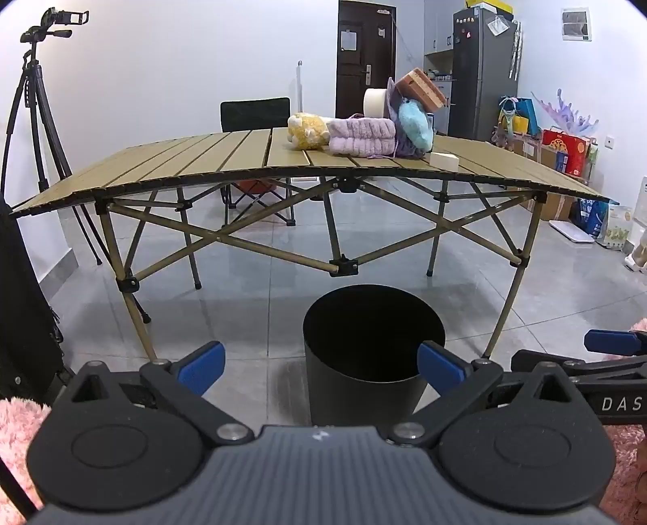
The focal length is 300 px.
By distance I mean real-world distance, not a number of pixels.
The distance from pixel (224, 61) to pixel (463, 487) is 215.7 centimeters.
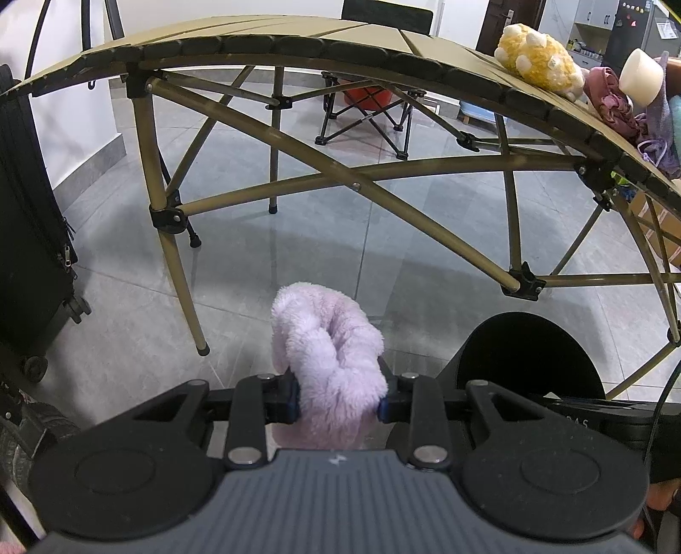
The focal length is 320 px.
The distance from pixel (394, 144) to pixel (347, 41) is 116.8 centimeters.
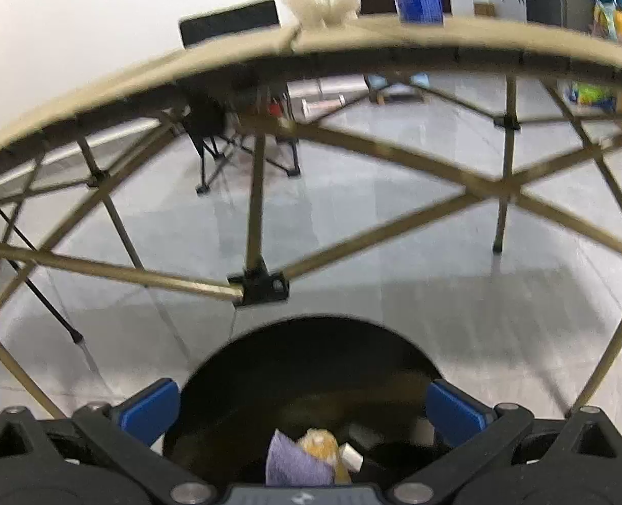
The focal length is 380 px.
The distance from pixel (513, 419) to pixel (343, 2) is 33.8 centimeters.
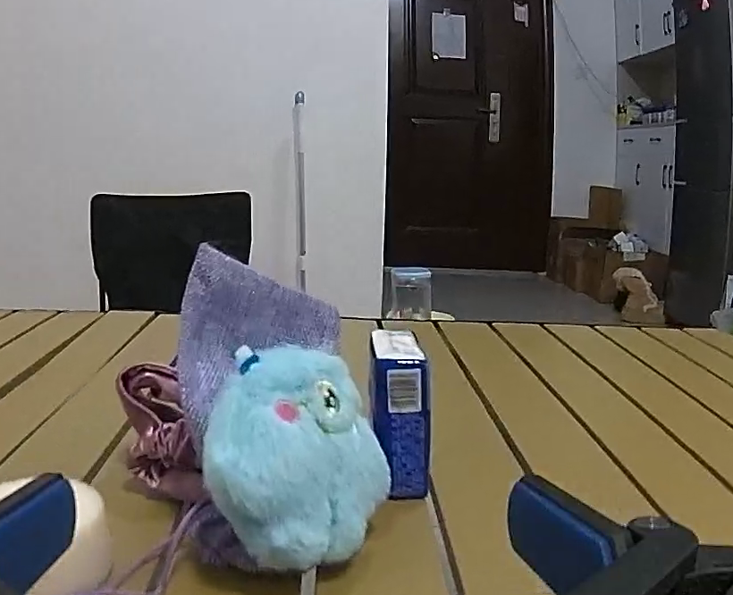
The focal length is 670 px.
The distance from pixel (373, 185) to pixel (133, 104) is 72.8 centimeters.
